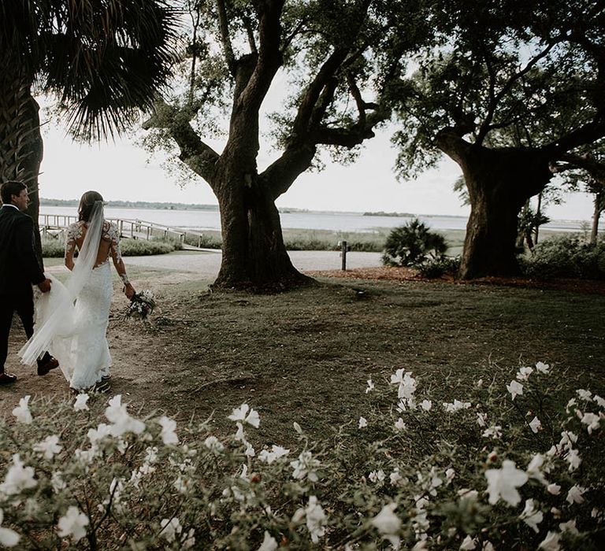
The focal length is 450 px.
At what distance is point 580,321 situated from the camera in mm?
8047

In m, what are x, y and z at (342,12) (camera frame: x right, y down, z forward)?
(0.90, -5.98, 10.26)

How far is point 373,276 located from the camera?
1475 cm

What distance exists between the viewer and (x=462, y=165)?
1495 centimetres

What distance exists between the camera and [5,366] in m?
5.56

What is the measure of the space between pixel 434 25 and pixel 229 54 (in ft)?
18.9

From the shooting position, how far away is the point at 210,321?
8086 mm

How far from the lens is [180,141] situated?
12344mm

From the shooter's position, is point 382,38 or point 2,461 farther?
point 382,38

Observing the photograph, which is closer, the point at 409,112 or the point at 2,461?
the point at 2,461

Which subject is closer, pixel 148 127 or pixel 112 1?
pixel 112 1

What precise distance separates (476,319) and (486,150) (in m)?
8.61

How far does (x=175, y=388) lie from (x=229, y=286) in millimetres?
6453

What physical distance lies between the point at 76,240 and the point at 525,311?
26.0ft

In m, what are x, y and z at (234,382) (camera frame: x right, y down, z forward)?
(-0.76, 1.19, 5.04)

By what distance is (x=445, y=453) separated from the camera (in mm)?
1681

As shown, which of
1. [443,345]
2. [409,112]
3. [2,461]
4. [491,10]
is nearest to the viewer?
[2,461]

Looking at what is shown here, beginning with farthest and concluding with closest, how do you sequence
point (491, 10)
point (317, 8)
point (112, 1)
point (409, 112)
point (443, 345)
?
point (409, 112), point (317, 8), point (491, 10), point (443, 345), point (112, 1)

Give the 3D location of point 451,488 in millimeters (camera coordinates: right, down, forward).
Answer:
(757, 1081, 2295)

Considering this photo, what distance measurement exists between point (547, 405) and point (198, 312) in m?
6.34

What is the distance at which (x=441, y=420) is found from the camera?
305cm

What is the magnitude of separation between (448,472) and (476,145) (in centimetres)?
1438

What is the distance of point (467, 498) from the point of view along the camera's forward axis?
1.27m
